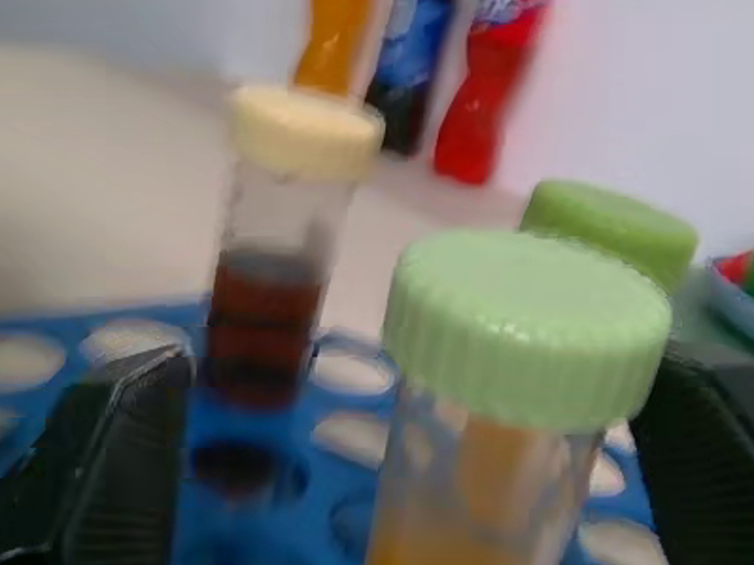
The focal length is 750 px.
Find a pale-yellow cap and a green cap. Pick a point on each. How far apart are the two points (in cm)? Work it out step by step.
Pale-yellow cap: pixel (303, 135), depth ≈ 15.0 cm
Green cap: pixel (530, 329), depth ≈ 7.8 cm
Offset in the image plane ≈ 5.0 cm
Depth offset = 15.0 - 7.8 = 7.2 cm
Distance = √(offset in the image plane² + depth offset²) = √(5.0² + 7.2²) = 8.8 cm
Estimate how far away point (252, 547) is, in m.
0.145
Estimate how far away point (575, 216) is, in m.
0.139
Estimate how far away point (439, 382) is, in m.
0.085
